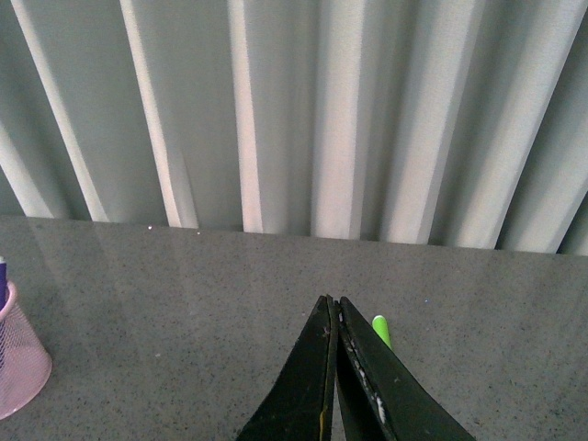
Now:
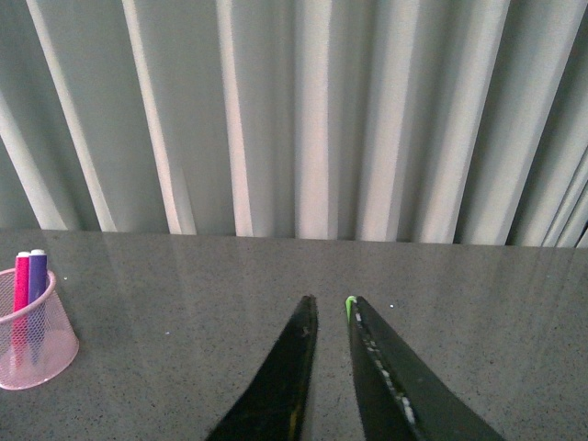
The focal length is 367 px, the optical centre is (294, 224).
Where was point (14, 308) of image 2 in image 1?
out of view
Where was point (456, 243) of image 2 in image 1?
[498, 248]
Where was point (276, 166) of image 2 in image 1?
[291, 153]
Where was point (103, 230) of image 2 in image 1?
[93, 219]
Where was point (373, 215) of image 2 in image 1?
[403, 214]
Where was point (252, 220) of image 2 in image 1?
[262, 214]
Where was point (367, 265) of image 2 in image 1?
[395, 274]
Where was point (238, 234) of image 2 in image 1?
[246, 229]
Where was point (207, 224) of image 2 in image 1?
[210, 215]
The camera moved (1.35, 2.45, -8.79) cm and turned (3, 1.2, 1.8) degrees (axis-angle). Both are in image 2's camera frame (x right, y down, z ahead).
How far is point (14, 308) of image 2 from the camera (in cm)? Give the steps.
In image 1: out of view, so can't triangulate
Depth by eye ≈ 38.2 cm
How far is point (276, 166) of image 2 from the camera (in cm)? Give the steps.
In image 1: (291, 153)
Lens distortion: small
With the camera's turn undone = (291, 153) rotated by (-3, -1.2, -1.8) degrees = (281, 173)
Shift in y = 173 - 166 = 7 px, too small to triangulate
Depth by eye ≈ 63.3 cm
